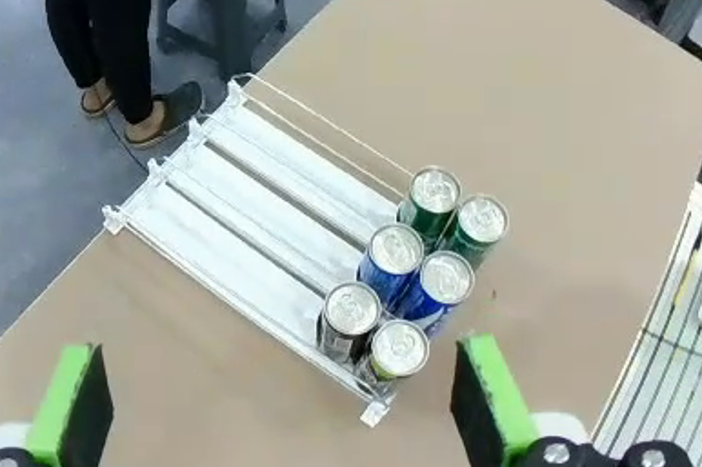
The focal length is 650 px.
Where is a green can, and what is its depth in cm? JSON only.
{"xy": [481, 224], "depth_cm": 60.4}
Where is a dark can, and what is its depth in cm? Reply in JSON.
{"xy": [350, 311], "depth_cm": 57.6}
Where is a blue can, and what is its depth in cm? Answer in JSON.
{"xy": [444, 284], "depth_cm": 57.3}
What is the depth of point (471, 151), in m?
0.816
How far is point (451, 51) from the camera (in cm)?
90.2
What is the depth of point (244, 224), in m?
0.746
